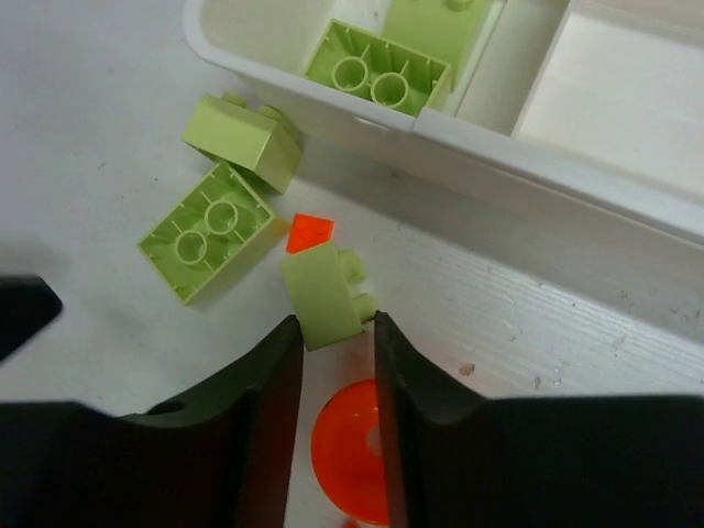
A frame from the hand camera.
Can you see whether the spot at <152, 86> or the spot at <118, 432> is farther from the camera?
the spot at <152, 86>
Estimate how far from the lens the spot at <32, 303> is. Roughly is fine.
109 mm
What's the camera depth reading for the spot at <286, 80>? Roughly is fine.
117 mm
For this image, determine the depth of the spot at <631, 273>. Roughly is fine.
152 mm
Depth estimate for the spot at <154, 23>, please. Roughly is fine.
199 mm
